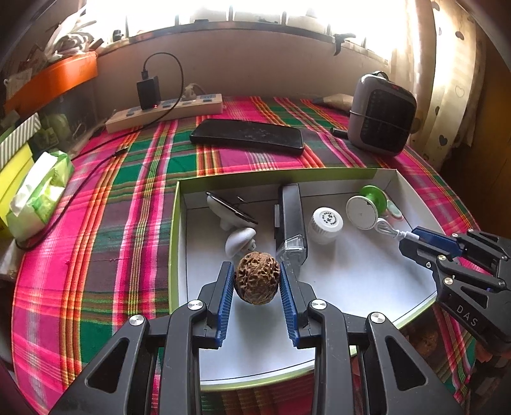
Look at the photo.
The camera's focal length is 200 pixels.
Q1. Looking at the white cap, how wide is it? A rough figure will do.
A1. approximately 3 cm

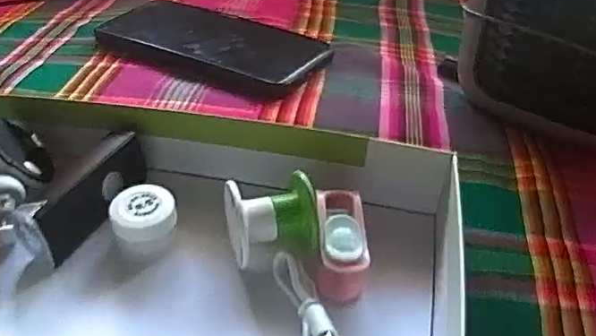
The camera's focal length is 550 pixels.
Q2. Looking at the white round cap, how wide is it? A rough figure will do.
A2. approximately 3 cm

